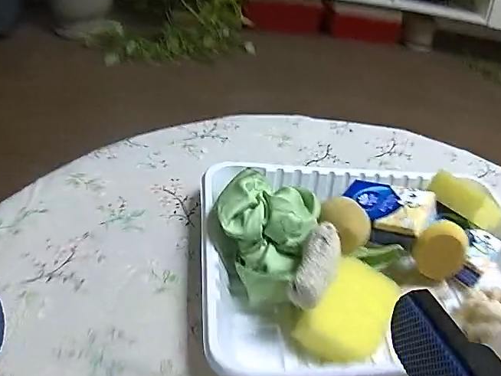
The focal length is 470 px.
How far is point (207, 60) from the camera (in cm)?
168.2
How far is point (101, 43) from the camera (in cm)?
174.2
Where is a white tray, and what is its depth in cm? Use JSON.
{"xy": [247, 348], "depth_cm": 27.5}
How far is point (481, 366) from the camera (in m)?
0.07
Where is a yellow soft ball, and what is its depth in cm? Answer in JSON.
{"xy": [353, 227], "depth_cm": 29.7}
